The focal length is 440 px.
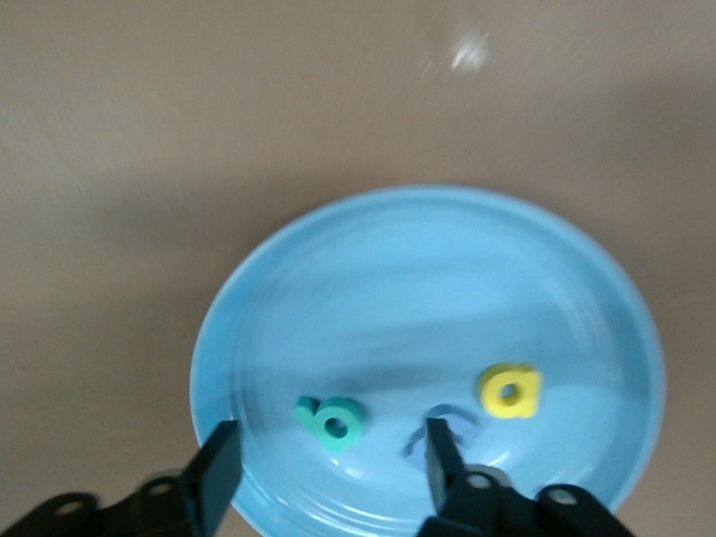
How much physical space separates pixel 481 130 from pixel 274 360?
131 millimetres

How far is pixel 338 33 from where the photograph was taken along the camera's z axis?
6.33 inches

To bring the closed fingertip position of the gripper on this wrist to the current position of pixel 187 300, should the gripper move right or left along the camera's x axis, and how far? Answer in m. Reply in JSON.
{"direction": "left", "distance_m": 0.069}

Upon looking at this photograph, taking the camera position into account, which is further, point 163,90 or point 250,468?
point 250,468

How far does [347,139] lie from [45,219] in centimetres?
13.8

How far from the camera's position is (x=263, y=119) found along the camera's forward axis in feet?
0.56

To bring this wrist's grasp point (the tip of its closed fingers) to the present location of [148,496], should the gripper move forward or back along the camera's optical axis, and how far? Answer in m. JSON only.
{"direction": "back", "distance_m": 0.056}

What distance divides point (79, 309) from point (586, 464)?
0.811 ft

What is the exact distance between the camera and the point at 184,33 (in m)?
0.16

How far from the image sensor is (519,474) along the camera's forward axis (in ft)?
0.69

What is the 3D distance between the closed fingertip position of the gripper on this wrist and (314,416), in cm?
3.8

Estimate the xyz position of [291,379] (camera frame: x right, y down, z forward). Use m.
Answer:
(-0.032, 0.049, 0.200)

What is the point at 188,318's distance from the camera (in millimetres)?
200

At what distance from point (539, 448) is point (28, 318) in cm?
25.1

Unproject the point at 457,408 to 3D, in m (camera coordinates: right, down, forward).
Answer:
(0.045, 0.063, 0.202)

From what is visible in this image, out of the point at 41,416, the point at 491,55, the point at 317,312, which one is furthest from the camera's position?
the point at 41,416

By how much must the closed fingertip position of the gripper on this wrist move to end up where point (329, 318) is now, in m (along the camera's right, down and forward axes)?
(-0.004, -0.043, 0.027)

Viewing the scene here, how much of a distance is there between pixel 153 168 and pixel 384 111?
98 millimetres

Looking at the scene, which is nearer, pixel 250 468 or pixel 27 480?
pixel 250 468

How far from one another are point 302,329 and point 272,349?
0.02 m

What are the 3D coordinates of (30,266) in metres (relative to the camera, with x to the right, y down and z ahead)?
(-0.151, -0.003, 0.196)

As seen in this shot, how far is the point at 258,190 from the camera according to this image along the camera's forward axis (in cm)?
18.0

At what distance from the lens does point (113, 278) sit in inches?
7.70

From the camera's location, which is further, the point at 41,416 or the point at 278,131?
the point at 41,416

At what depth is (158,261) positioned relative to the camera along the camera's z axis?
0.630 feet

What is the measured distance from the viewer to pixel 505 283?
0.600ft

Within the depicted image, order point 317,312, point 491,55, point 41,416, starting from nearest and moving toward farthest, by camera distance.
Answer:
point 491,55
point 317,312
point 41,416
